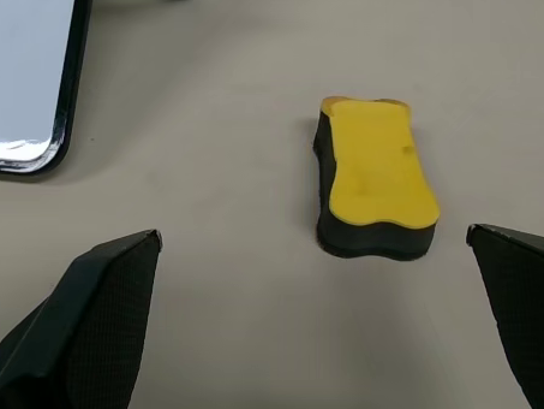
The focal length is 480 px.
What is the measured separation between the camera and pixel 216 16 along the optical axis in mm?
256

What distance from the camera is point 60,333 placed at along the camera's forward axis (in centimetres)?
6.3

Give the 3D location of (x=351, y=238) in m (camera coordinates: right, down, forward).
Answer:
(0.026, 0.011, 0.155)

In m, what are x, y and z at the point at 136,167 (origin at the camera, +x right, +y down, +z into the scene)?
(-0.052, -0.014, 0.180)

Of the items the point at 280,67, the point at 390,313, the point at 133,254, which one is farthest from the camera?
the point at 280,67

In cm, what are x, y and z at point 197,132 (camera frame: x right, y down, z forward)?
(-3.1, -3.0, 19.6)

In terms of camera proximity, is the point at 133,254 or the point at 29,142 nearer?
the point at 133,254

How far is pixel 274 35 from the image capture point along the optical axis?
0.249 metres

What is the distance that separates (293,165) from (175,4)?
136 mm

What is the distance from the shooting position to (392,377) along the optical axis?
128mm

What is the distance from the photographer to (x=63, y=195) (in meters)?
0.168

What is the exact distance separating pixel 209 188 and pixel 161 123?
42 mm

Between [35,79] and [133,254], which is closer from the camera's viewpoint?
[133,254]

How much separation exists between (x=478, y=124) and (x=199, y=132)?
123 mm

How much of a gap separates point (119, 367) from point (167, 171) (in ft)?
0.362

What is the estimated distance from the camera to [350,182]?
0.533ft

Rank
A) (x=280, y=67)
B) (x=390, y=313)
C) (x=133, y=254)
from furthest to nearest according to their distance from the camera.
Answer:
(x=280, y=67)
(x=390, y=313)
(x=133, y=254)

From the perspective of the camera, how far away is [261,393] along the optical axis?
0.122 m

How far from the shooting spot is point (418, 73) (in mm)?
236

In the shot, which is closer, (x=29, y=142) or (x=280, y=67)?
(x=29, y=142)

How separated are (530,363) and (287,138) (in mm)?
134

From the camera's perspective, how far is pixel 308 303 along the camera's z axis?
0.145m

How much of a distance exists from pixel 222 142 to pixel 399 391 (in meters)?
0.115
